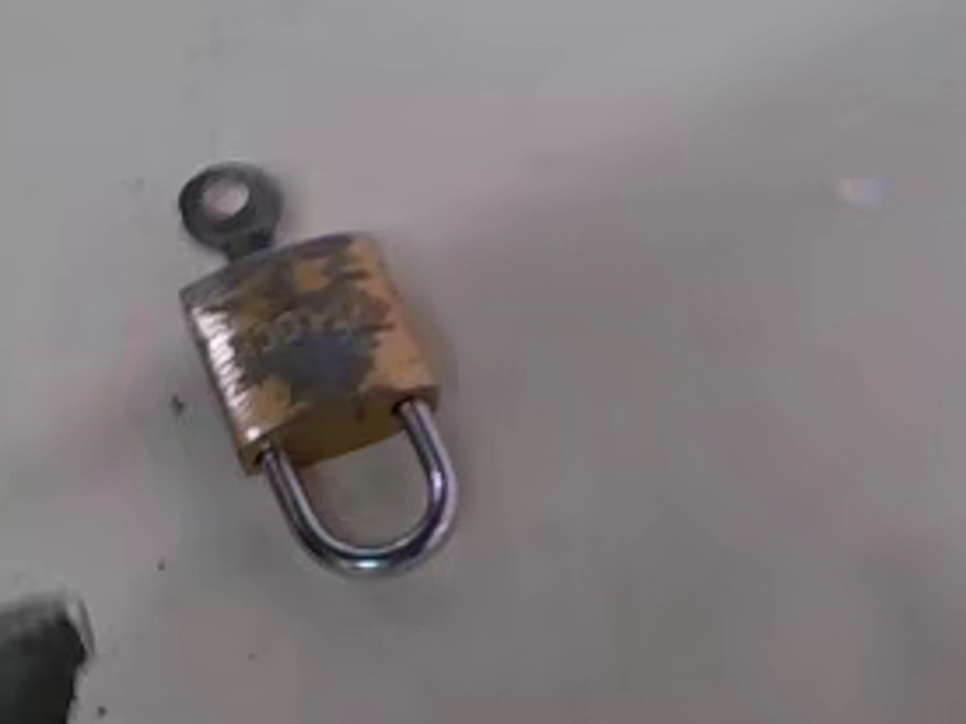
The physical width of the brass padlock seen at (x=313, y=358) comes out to 2.1 cm.
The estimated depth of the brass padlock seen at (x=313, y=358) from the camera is 14.8 cm.
